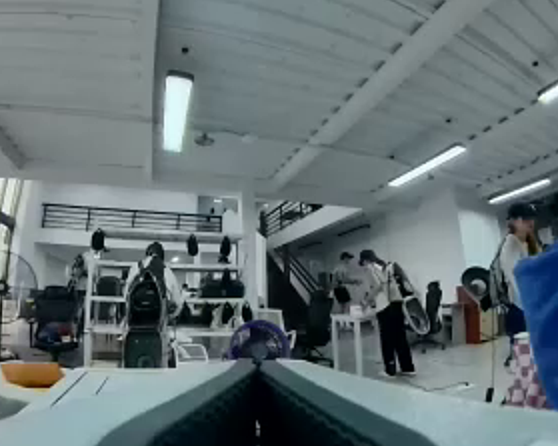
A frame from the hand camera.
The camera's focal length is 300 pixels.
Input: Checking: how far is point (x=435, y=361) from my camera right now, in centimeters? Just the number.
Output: 393.0
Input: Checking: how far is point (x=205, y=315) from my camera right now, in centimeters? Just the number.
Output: 362.3
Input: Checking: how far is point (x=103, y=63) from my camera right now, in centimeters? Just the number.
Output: 209.3
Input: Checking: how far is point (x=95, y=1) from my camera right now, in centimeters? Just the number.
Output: 153.3
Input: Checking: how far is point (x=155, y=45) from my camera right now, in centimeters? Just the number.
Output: 181.4
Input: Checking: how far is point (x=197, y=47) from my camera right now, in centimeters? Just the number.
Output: 213.0
